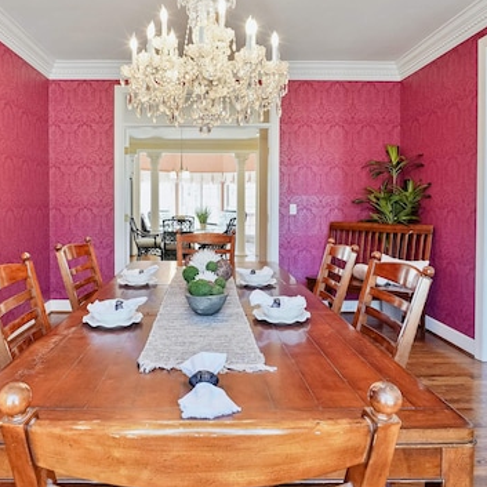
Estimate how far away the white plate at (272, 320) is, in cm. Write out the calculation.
Edges: (252, 314), (310, 317)
Physical size ≈ 21.1 cm
Apparent size = √((310 - 252)² + (317 - 314)²) = 58 px
Focal length ≈ 430 px
Distance = focal length × physical size / apparent size = 430 × 21.1 / 58 = 156.4 cm
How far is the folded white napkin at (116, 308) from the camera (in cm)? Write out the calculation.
Edges: (87, 307), (145, 302)
Physical size ≈ 20.6 cm
Apparent size = √((145 - 87)² + (307 - 302)²) = 58 px
Distance = focal length × physical size / apparent size = 430 × 20.6 / 58 = 152.7 cm
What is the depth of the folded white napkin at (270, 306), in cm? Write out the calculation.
Edges: (249, 301), (306, 308)
Physical size ≈ 20.9 cm
Apparent size = √((306 - 249)² + (308 - 301)²) = 57 px
Distance = focal length × physical size / apparent size = 430 × 20.9 / 57 = 157.7 cm
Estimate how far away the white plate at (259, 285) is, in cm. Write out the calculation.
Edges: (237, 284), (277, 282)
Physical size ≈ 20.1 cm
Apparent size = √((277 - 237)² + (284 - 282)²) = 40 px
Distance = focal length × physical size / apparent size = 430 × 20.1 / 40 = 216.1 cm
